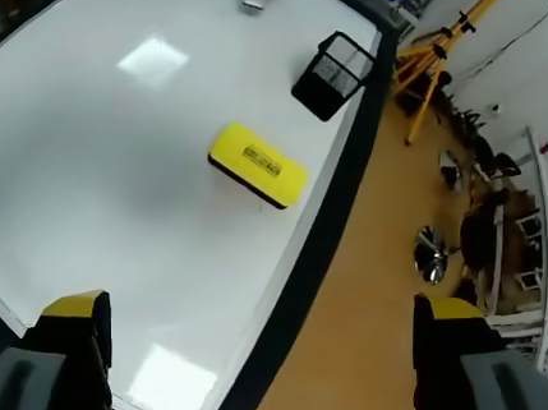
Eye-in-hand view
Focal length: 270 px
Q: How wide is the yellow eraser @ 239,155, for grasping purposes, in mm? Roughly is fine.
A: 53 mm
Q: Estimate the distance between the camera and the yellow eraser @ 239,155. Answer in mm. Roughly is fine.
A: 292 mm
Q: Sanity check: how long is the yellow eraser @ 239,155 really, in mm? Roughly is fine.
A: 112 mm
